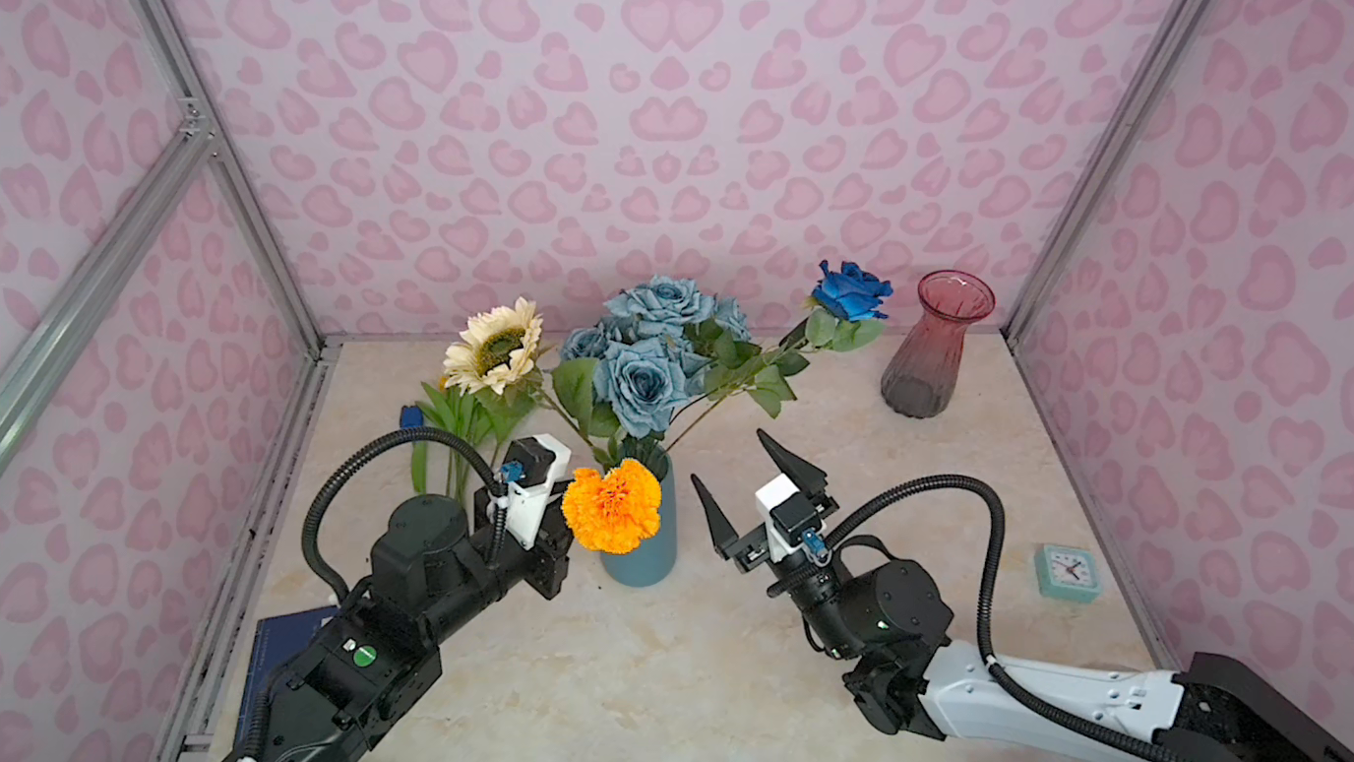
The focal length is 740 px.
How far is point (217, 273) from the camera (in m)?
1.011
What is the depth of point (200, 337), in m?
0.971
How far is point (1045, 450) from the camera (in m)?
1.090
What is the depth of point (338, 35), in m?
0.886
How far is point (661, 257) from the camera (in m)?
1.149
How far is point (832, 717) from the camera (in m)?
0.847
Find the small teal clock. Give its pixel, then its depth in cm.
(1070, 573), 93.3 cm
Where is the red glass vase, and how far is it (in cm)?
(920, 379), 107.0 cm
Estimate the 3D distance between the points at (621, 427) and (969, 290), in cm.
59.7
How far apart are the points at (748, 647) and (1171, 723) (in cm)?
49.2
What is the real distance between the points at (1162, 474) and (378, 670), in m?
0.990
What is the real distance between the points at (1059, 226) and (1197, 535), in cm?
47.1
